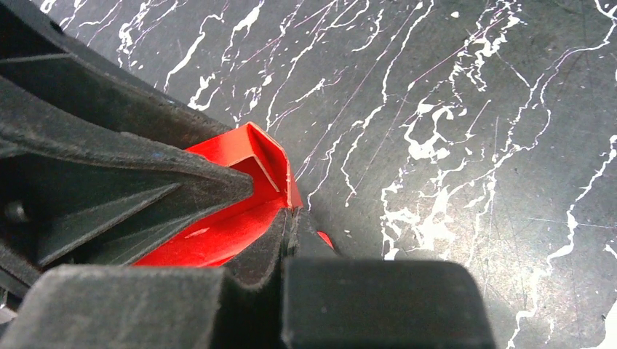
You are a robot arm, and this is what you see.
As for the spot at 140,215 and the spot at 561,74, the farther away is the spot at 561,74.
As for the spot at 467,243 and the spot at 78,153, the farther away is the spot at 467,243.
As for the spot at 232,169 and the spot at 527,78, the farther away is the spot at 527,78.
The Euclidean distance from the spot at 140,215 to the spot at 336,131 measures 145 millimetres.
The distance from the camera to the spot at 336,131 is 228 millimetres.
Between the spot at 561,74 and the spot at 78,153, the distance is 249 millimetres.
